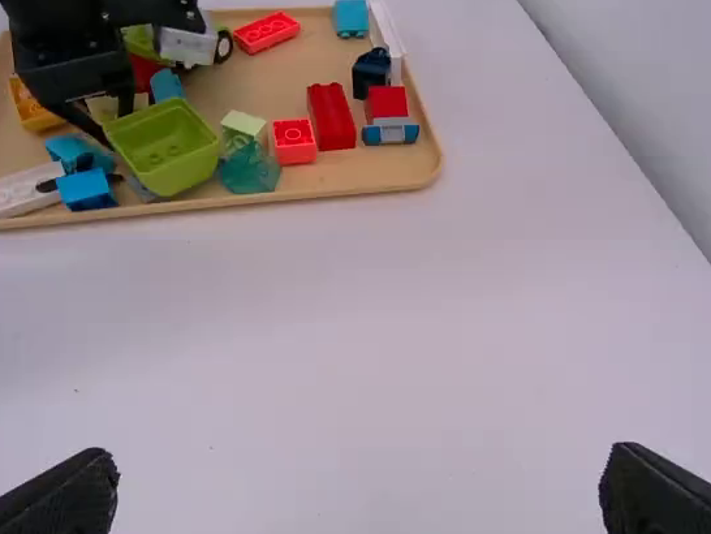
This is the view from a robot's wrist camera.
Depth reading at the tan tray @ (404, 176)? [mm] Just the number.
430
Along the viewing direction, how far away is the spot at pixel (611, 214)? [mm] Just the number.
425
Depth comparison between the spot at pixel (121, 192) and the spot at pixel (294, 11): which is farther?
spot at pixel (294, 11)
